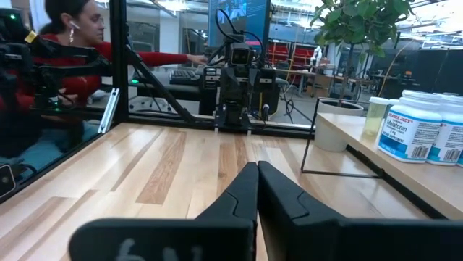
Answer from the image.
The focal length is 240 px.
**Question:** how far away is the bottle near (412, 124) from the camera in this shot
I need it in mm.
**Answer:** 287 mm

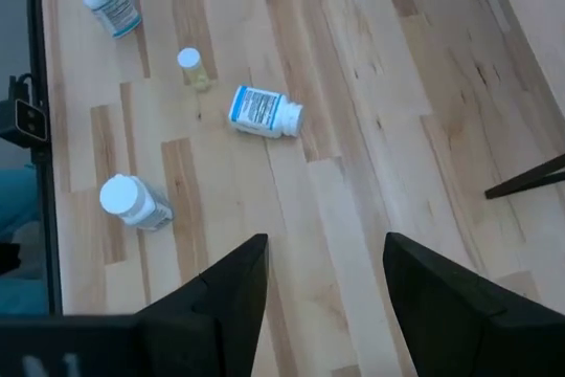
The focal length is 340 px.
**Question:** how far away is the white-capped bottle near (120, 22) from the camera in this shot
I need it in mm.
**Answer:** 461 mm

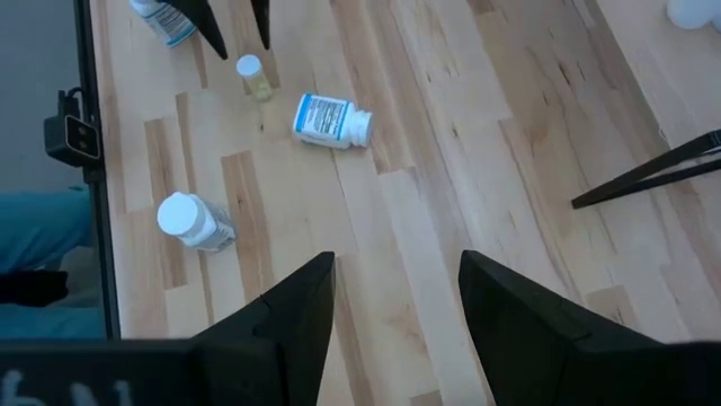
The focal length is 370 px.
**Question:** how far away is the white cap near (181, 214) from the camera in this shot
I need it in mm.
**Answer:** 339 mm

